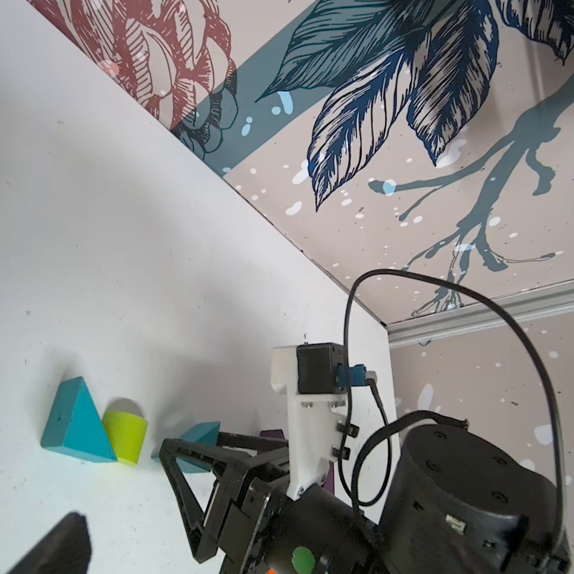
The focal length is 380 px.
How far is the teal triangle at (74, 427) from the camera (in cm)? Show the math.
Physical size ≈ 3.8 cm
Endpoints: (41, 441), (99, 417)
Size in pixels = √((99 − 41)² + (441 − 417)²) = 63 px
Depth = focal length × physical size / size in pixels = 380 × 3.8 / 63 = 22.9 cm
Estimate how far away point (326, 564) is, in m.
0.22
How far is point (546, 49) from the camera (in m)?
0.37
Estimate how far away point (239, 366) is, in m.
0.42
